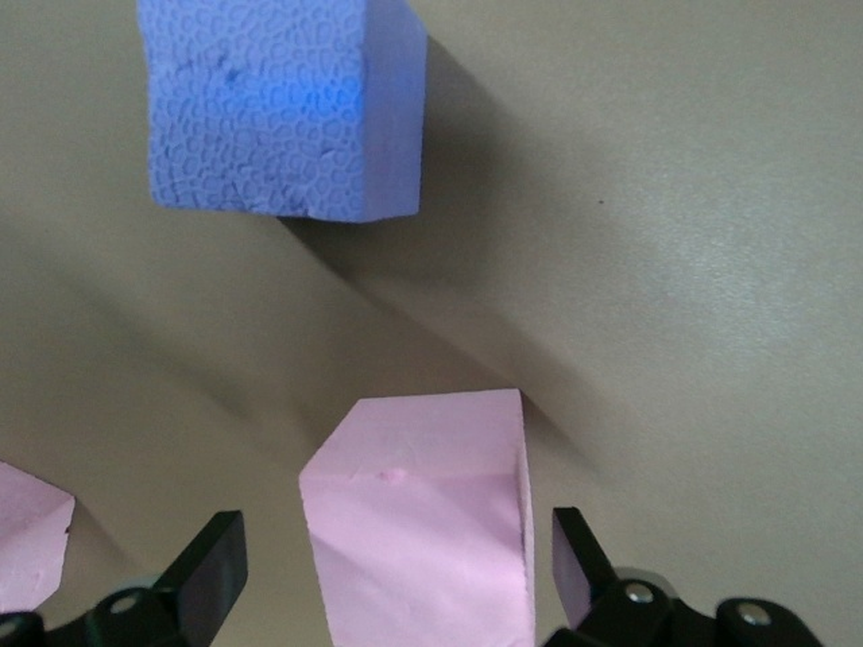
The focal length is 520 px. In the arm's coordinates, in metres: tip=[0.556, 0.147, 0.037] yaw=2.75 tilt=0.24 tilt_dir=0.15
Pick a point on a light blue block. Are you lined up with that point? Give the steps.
Light blue block: at (286, 101)
Where the gripper would land: (400, 515)
Gap right in the picture ≈ -0.015 m
Gap up in the picture ≈ 0.118 m
Picture right, in the arm's axes = (cos(yaw), sin(yaw)) = (cos(2.75), sin(2.75)) = (-0.924, 0.382)
Picture up, in the arm's axes = (-sin(yaw), cos(yaw)) = (-0.382, -0.924)
Move = gap right × picture right + gap up × picture up = -0.015 × (-0.924, 0.382) + 0.118 × (-0.382, -0.924) = (-0.031, -0.115) m
New position = tip + move = (0.556, 0.147) + (-0.031, -0.115) = (0.525, 0.032) m
Distance to move = √((-0.031)² + (-0.115)²) = 0.119 m
Lined up (within 0.02 m)? 0.119 ≥ 0.02, so no
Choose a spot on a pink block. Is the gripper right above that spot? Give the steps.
Pink block: at (414, 491)
Where the gripper would land: (400, 515)
Gap right in the picture ≈ 0.011 m
Gap up in the picture ≈ 0.025 m
Picture right, in the arm's axes = (cos(yaw), sin(yaw)) = (cos(2.75), sin(2.75)) = (-0.924, 0.382)
Picture up, in the arm's axes = (-sin(yaw), cos(yaw)) = (-0.382, -0.924)
Move = gap right × picture right + gap up × picture up = 0.011 × (-0.924, 0.382) + 0.025 × (-0.382, -0.924) = (-0.020, -0.019) m
New position = tip + move = (0.556, 0.147) + (-0.020, -0.019) = (0.536, 0.128) m
Distance to move = √((-0.020)² + (-0.019)²) = 0.028 m
Lined up (within 0.02 m)? 0.028 ≥ 0.02, so no
